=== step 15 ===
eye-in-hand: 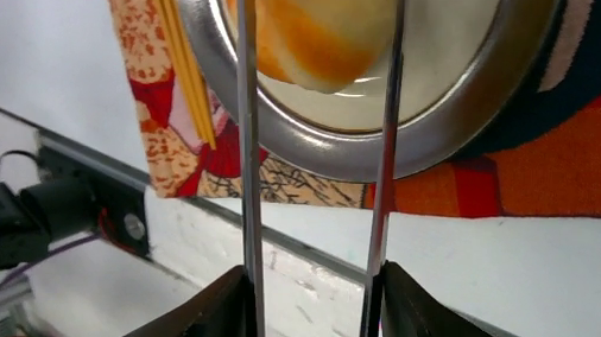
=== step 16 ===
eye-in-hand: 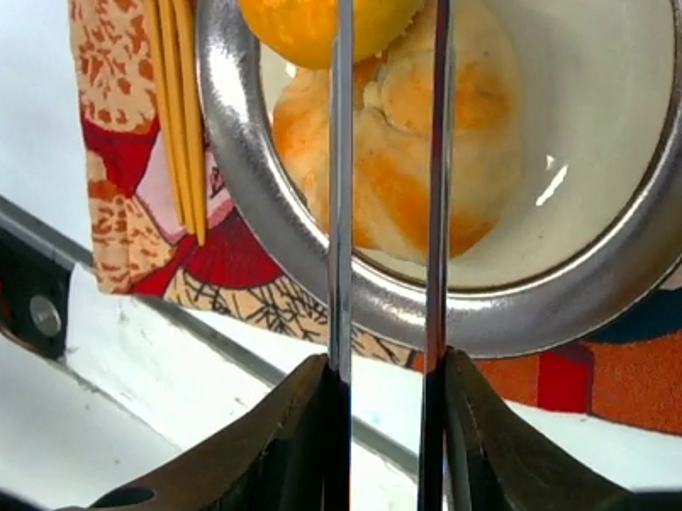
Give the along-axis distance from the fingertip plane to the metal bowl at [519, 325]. about 0.07 meters
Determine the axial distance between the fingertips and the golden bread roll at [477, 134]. about 0.10 meters
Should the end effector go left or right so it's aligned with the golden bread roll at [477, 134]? right
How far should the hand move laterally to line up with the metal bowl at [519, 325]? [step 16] right 0.05 meters
